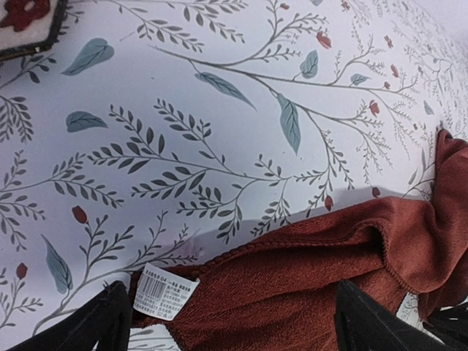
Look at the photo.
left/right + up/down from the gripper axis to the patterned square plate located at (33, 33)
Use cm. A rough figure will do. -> left by 11 centimetres, up by 12 centimetres
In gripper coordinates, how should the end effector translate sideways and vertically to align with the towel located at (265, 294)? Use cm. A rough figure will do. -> right by 2 centimetres, down by 3 centimetres
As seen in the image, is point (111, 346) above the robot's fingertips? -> no
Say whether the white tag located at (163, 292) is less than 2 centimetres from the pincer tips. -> no
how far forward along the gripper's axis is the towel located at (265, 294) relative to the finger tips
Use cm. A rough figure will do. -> 2 centimetres
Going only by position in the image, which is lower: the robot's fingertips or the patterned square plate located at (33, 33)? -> the robot's fingertips
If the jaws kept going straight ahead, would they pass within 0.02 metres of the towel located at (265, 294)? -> no
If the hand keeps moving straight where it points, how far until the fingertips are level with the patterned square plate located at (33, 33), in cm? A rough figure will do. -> 5 centimetres
